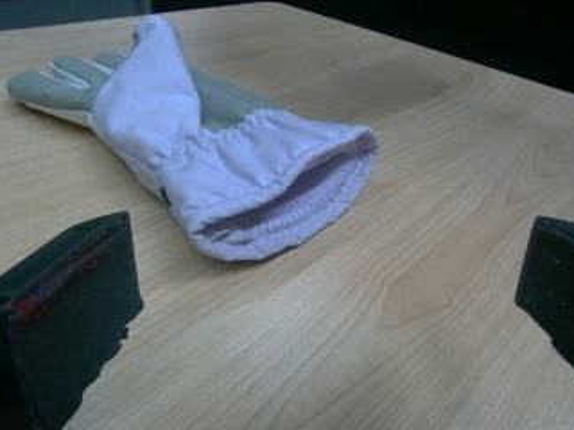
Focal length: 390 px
what is distance between point 81,45 and point 460,249
Answer in inches. Reply in plain English.
Answer:
The estimated distance from point 460,249 to point 81,45 is 15.4 inches.
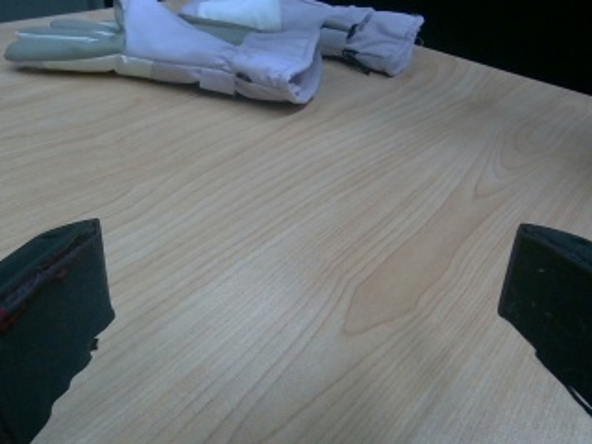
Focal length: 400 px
what is distance between point 526,132 and point 243,73
Answer in inches. Reply in plain English.
Answer:
The estimated distance from point 243,73 to point 526,132 is 8.3 inches.
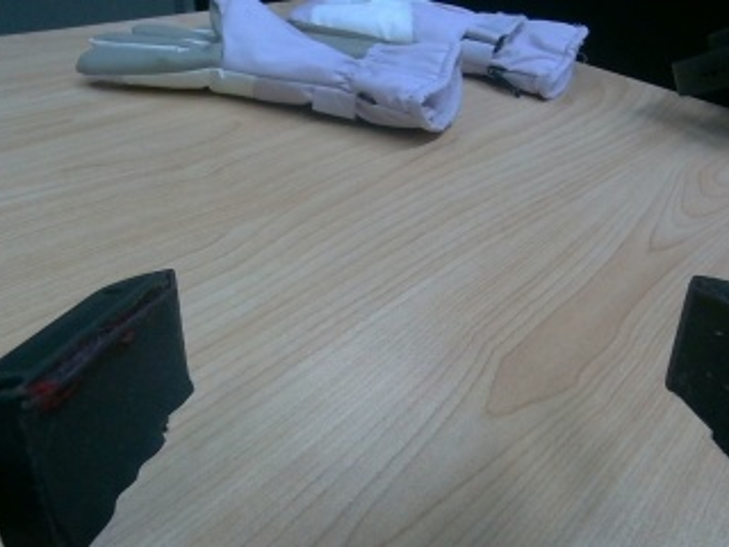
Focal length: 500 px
what is distance between point 611,49 and point 162,420
Answer in inches. Reply in plain English.
Answer:
The estimated distance from point 162,420 to point 611,49 is 20.3 inches.
